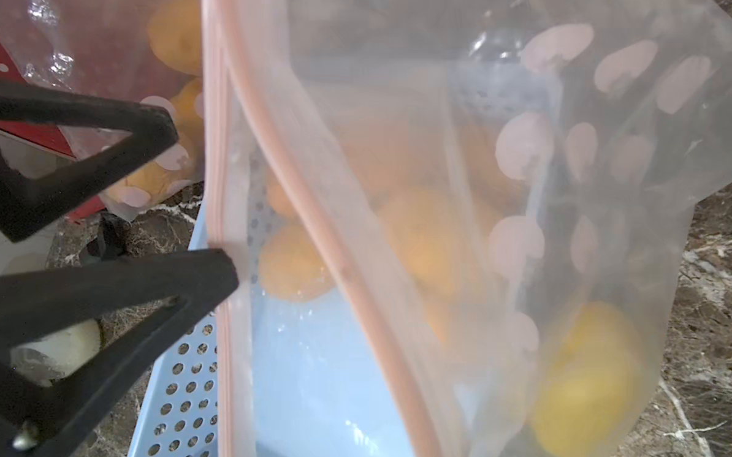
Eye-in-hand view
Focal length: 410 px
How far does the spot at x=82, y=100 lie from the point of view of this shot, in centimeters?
Estimated at 18.0 centimeters.
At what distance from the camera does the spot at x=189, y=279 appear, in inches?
I'd say 5.3 inches.
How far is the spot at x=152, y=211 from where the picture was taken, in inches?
I'd say 20.7 inches.
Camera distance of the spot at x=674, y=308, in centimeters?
About 22.6 centimeters from the camera.
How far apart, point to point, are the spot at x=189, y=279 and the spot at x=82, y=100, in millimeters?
I get 91 millimeters.
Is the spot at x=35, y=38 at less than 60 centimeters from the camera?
yes
